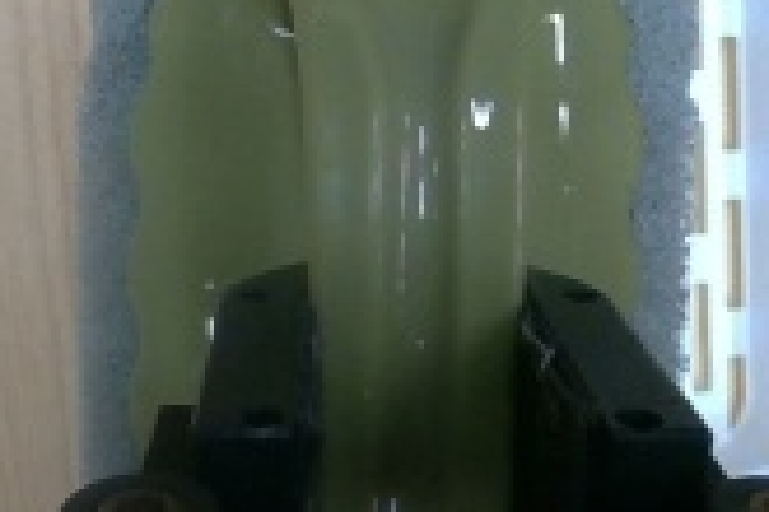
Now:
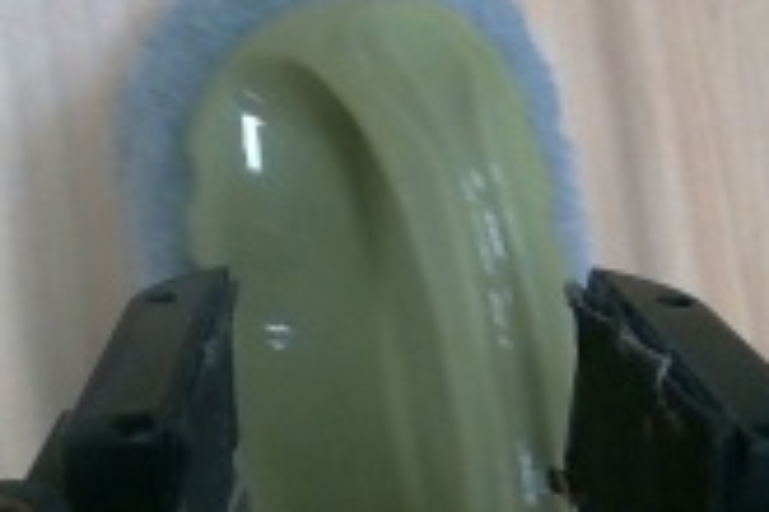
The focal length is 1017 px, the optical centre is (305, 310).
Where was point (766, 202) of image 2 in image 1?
out of view
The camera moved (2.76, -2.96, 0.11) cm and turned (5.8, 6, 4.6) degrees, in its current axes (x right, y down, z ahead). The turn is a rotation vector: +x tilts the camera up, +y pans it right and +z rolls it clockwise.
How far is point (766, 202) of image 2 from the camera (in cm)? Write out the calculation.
In image 1: out of view, so can't triangulate
Depth by eye ≈ 26.9 cm
